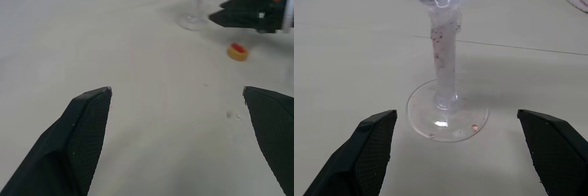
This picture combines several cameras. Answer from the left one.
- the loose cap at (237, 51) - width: 31 mm
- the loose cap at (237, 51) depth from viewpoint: 298 mm
